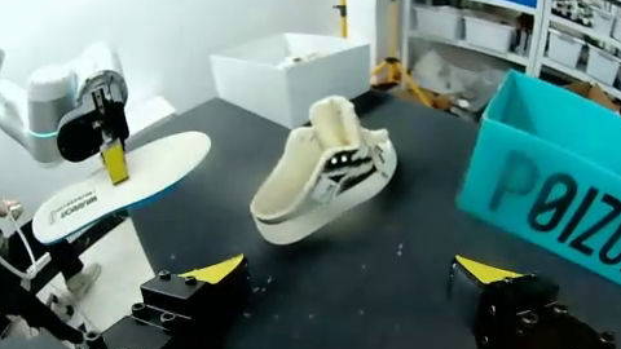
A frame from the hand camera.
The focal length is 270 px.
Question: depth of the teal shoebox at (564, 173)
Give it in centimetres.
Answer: Roughly 26 cm from the viewpoint.

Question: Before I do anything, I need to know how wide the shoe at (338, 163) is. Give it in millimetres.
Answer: Just about 125 mm.

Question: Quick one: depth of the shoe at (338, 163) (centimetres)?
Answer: Somewhere near 36 cm.

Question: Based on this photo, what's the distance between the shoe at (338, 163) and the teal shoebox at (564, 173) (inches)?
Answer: Straight line: 11 in.

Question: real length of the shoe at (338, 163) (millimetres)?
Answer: 201 mm.

